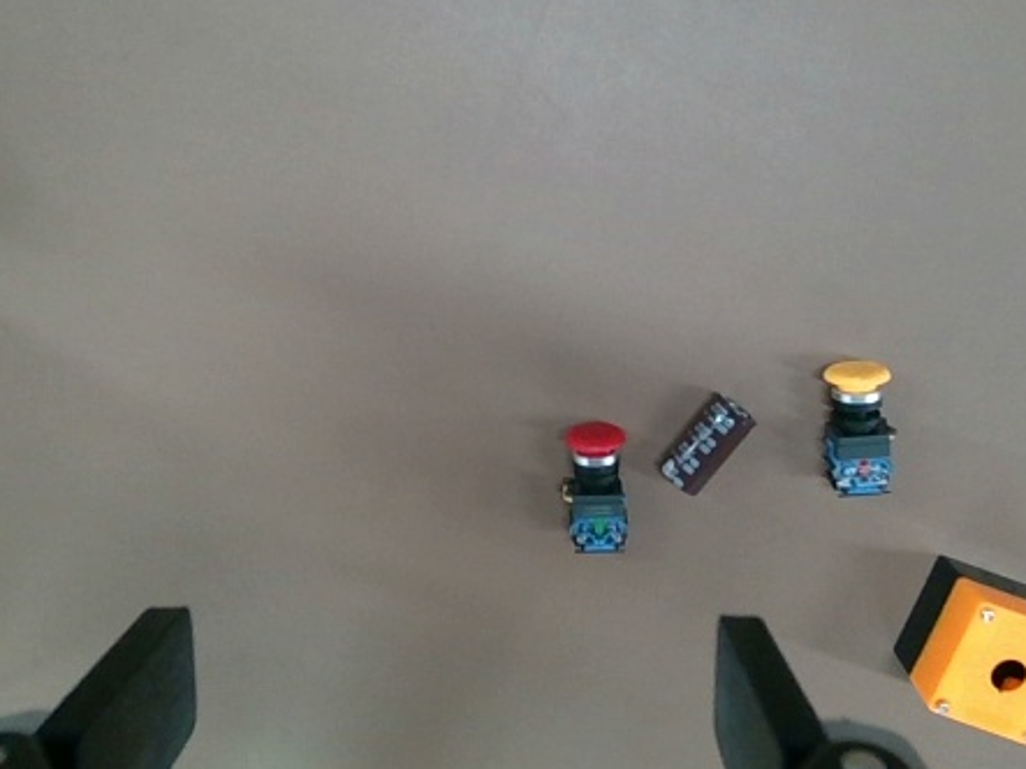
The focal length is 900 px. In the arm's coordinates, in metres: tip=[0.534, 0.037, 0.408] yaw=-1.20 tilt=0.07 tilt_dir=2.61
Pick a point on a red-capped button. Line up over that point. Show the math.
Red-capped button: pixel (591, 441)
Where the gripper would land: (536, 302)
Offset right in the image: about 0.036 m
Offset up in the image: about -0.082 m
Image right, in the arm's axes = (cos(yaw), sin(yaw)) = (cos(-1.20), sin(-1.20)) = (0.362, -0.932)
Image up, in the arm's axes = (-sin(yaw), cos(yaw)) = (0.932, 0.362)
Move = offset right * image right + offset up * image up = 0.036 * (0.362, -0.932) + (-0.082) * (0.932, 0.362) = (-0.063, -0.063) m
Target = tip + move = (0.534, 0.037) + (-0.063, -0.063) = (0.471, -0.026) m
Distance to move = sqrt((-0.063)^2 + (-0.063)^2) = 0.089 m
Lined up before moving (within 0.02 m)? 0.089 >= 0.02, so no
